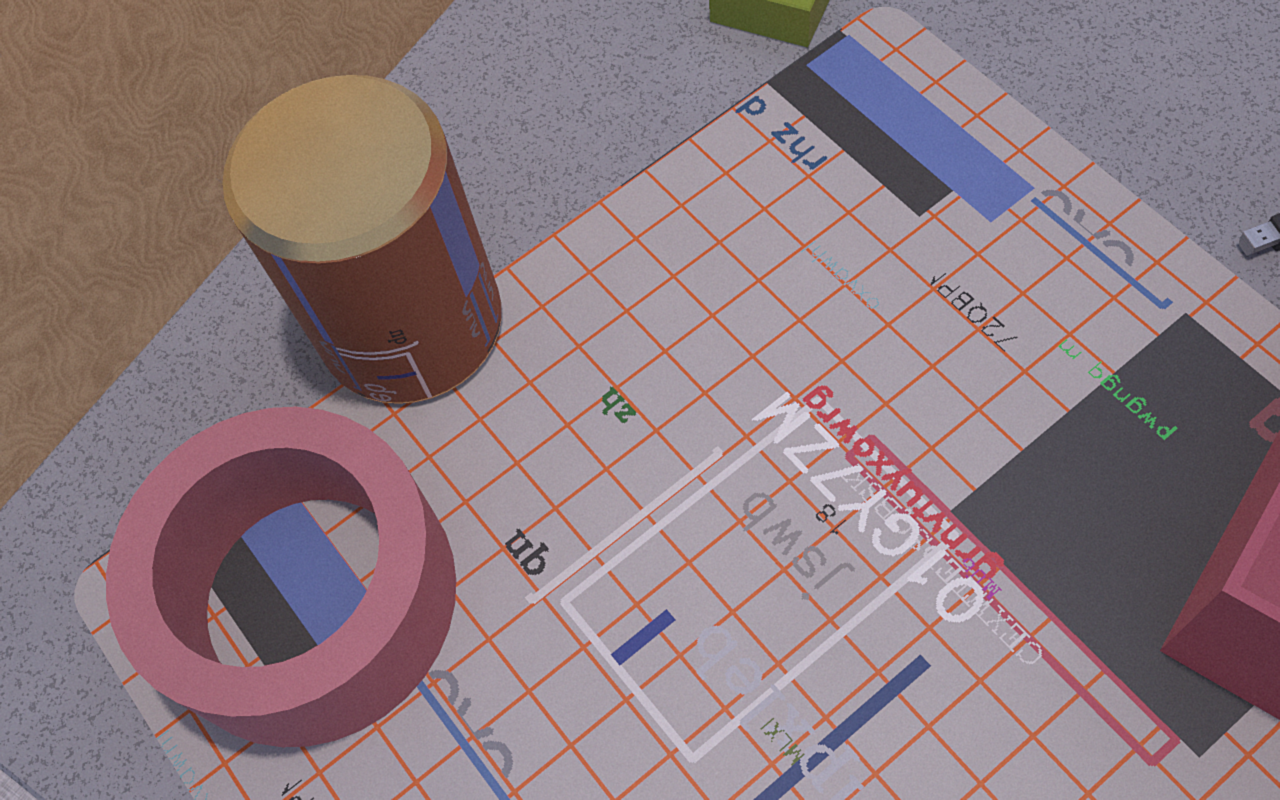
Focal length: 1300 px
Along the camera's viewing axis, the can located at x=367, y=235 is 0.407 m out.
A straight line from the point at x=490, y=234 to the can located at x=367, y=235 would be 0.133 m long.
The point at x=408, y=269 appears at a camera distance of 0.427 m.
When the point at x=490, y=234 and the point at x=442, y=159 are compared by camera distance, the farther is the point at x=490, y=234.
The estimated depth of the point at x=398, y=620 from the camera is 0.415 m.
